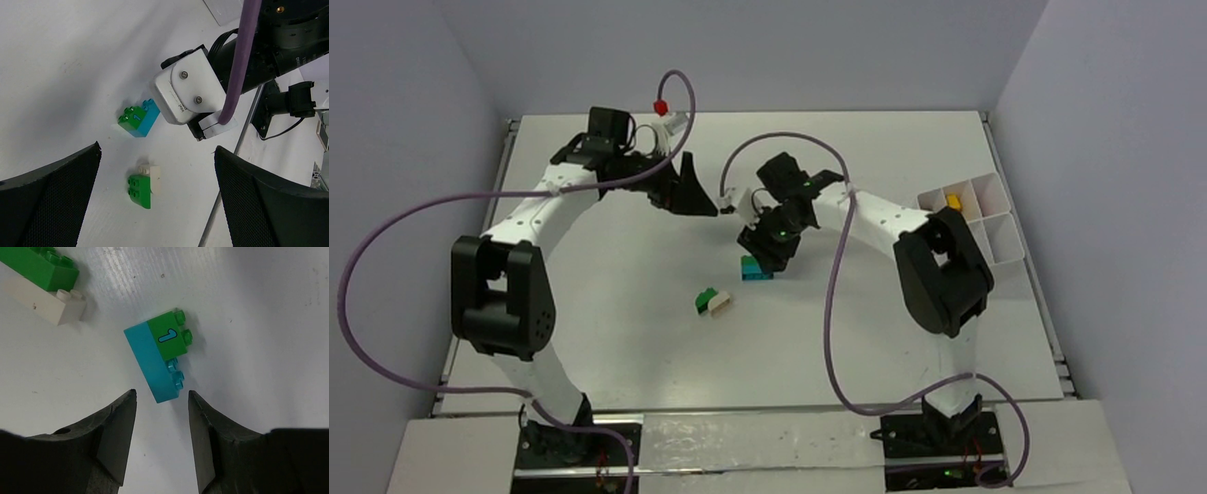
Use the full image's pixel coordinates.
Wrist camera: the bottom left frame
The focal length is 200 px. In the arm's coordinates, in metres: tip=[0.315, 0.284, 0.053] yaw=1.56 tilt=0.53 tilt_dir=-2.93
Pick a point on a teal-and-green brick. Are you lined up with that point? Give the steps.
Teal-and-green brick: pixel (154, 362)
Spot straight below the gripper: (163, 389)
Offset right in the picture ≈ -0.006 m
Offset up in the picture ≈ 0.021 m
Picture right, in the arm's axes = (cos(yaw), sin(yaw)) = (cos(1.56), sin(1.56)) = (0.011, 1.000)
Picture up, in the arm's axes = (-sin(yaw), cos(yaw)) = (-1.000, 0.011)
Move = offset right * picture right + offset up * picture up = -0.006 * (0.011, 1.000) + 0.021 * (-1.000, 0.011) = (-0.021, -0.006) m
Goal = tip + move = (0.315, 0.284) + (-0.021, -0.006) = (0.294, 0.278) m
Distance to move = sqrt((-0.021)^2 + (-0.006)^2) = 0.022 m
Lined up (within 0.02 m)? 0.022 >= 0.02, so no
